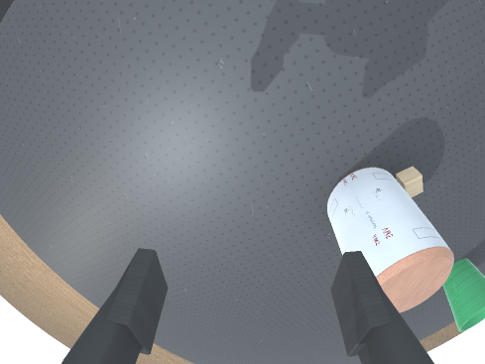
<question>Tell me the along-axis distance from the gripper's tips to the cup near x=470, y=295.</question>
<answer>About 6.2 centimetres along the axis.</answer>
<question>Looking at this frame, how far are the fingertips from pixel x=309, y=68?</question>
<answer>14.7 centimetres.</answer>
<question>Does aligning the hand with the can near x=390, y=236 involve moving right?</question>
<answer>yes</answer>
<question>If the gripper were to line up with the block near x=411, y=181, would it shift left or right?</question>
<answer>Easy: right.</answer>
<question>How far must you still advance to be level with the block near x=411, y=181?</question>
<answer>I'd say 10.6 centimetres.</answer>
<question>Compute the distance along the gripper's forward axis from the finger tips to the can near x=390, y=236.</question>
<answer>That'd be 4.0 centimetres.</answer>
